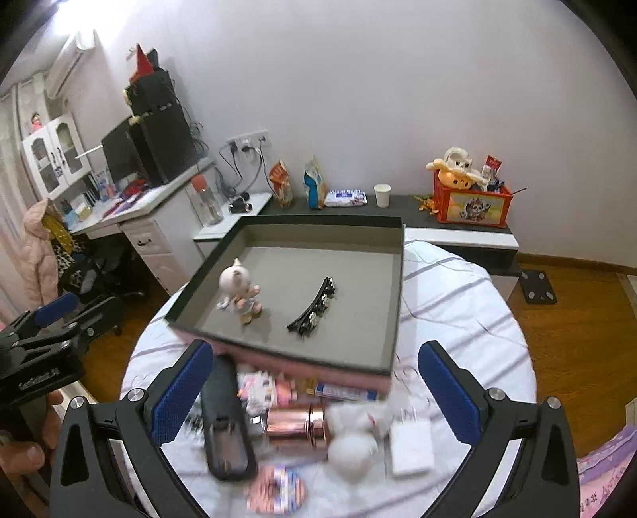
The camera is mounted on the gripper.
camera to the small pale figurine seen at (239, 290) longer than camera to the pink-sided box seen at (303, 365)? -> Yes.
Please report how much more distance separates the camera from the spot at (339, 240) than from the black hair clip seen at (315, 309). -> 9 cm.
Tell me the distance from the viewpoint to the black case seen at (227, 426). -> 19 cm.
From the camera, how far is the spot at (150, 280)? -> 171 cm.
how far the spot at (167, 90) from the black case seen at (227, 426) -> 139 cm.
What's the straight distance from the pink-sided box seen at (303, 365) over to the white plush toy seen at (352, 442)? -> 9 cm.
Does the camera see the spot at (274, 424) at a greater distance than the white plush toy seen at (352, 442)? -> Yes.
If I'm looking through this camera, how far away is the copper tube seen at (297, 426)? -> 18 cm.
